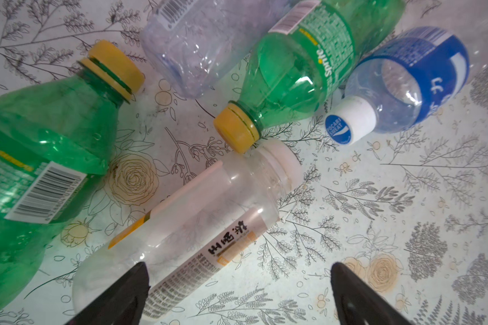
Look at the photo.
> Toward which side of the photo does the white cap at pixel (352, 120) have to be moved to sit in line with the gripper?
left
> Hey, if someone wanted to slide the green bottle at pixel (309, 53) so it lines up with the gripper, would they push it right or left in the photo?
left
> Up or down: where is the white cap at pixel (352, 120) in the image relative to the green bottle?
down
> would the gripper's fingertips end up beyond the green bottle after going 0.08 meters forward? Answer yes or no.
yes
